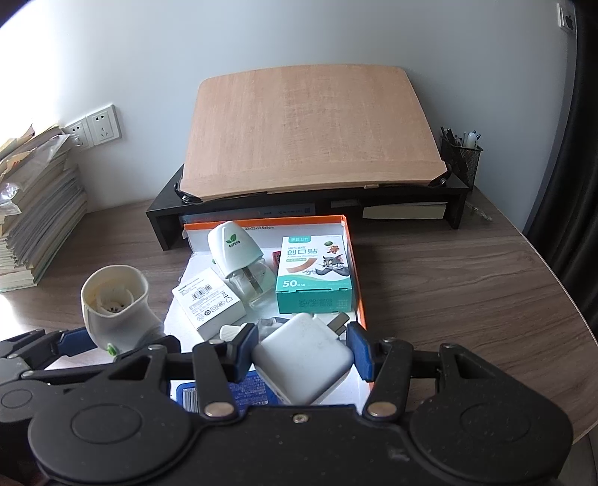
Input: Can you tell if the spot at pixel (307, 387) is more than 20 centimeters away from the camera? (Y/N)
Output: N
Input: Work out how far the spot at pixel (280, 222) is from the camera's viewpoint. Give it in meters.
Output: approximately 0.367 meters
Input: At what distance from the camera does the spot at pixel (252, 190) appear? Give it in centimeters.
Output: approximately 34.3 centimeters
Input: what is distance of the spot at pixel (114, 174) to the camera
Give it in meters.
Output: approximately 0.537 meters
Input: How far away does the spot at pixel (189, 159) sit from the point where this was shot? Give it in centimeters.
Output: approximately 37.9 centimeters
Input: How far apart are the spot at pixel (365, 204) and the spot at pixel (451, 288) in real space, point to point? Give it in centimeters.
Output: approximately 17.6 centimeters
